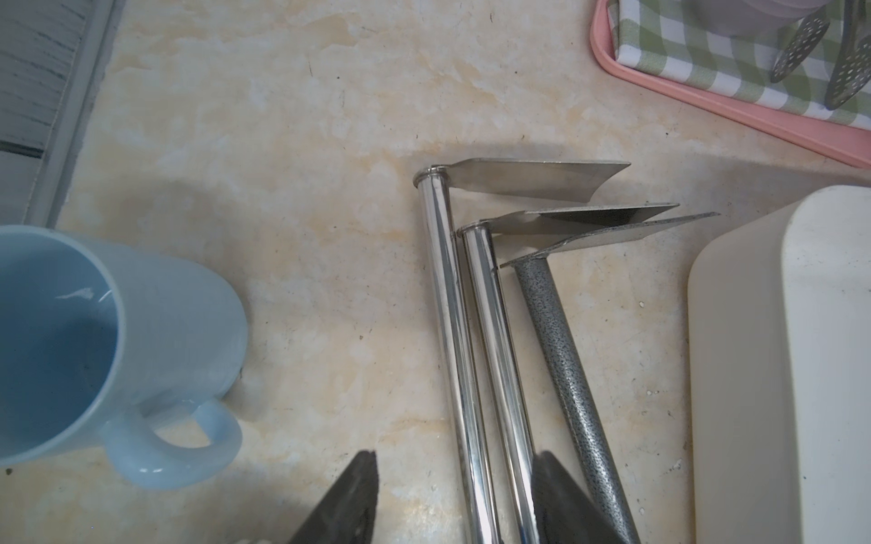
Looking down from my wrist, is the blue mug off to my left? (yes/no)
yes

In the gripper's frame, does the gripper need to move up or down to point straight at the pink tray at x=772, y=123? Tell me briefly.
It's up.

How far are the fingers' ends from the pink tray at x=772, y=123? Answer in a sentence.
Measured at the fingertips, my distance to the pink tray is 38.3 centimeters.

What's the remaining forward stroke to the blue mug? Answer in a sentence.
The blue mug lies ahead of the gripper tips, along the gripper axis, by 4.1 centimeters.

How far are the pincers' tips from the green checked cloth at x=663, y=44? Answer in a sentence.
The distance from the fingertips to the green checked cloth is 34.4 centimeters.

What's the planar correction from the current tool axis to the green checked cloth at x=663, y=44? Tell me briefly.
The gripper should go 18.8 centimeters right and 14.0 centimeters up.

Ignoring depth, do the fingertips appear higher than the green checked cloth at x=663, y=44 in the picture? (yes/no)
No.

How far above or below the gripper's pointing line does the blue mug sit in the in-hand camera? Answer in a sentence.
The gripper-frame vertical offset from the gripper line to the blue mug comes out to 1.7 centimeters up.

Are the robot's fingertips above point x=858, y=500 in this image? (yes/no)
Yes.

